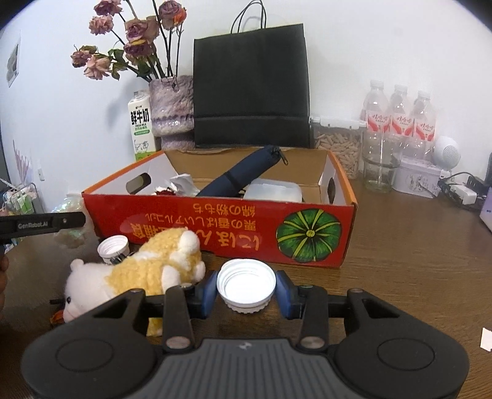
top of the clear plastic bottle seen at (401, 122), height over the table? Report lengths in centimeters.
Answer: 22
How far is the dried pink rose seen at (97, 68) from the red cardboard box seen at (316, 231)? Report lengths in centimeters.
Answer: 59
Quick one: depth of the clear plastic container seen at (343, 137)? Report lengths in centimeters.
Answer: 41
